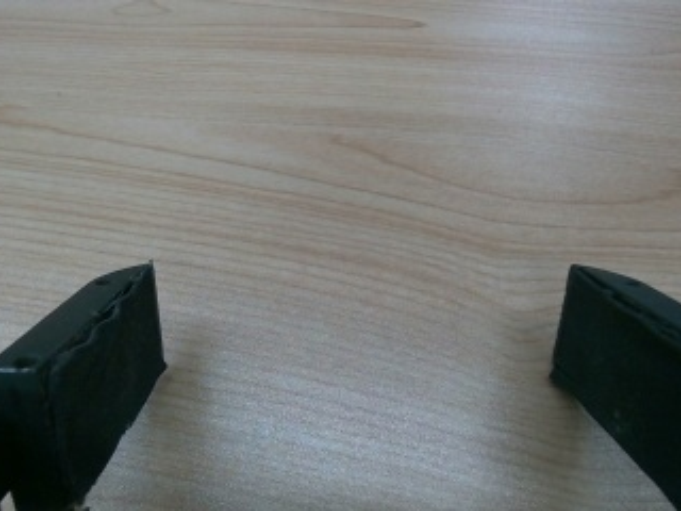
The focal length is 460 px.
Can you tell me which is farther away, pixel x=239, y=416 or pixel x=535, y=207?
pixel x=535, y=207
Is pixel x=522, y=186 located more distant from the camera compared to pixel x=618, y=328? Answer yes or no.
yes
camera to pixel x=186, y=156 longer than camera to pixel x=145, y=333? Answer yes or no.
yes
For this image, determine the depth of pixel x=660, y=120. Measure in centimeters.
14.1
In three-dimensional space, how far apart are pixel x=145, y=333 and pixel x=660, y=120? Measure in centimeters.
15.3
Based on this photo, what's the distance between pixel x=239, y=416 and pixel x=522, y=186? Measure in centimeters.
9.4
